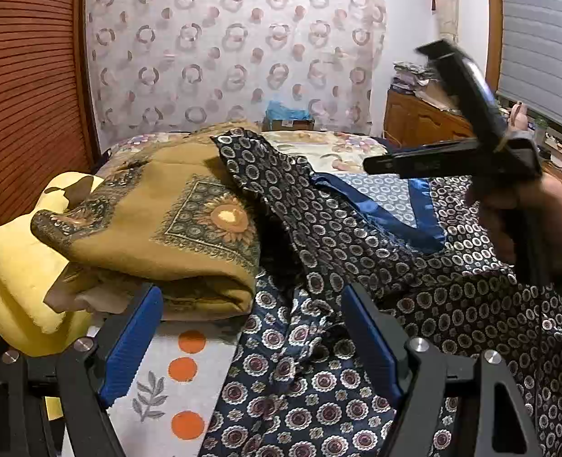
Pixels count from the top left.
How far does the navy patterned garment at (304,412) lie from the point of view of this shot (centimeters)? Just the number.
15.4
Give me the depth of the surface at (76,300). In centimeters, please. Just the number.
18.2
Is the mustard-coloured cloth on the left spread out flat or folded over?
The mustard-coloured cloth is folded over in a heap.
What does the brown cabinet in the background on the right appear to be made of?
Brown wood
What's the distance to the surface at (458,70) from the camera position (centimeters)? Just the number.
16.2
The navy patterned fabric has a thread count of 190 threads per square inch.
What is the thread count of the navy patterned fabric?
190 threads per square inch
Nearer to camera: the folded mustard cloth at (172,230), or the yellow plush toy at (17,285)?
folded mustard cloth
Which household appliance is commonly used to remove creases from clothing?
An iron
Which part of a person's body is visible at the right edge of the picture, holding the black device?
Hand
